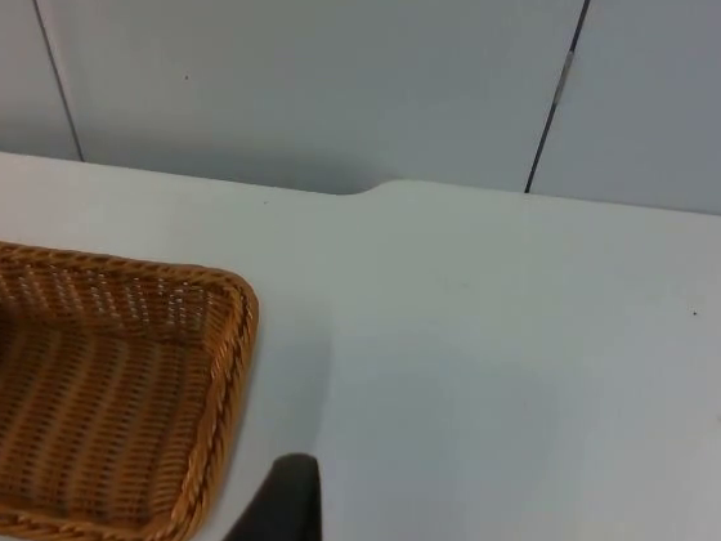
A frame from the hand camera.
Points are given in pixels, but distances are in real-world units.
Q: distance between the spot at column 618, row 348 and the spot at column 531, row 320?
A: About 66 mm.
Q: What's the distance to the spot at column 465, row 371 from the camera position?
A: 562 mm.
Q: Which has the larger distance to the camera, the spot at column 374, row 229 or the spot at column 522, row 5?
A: The spot at column 374, row 229 is farther.
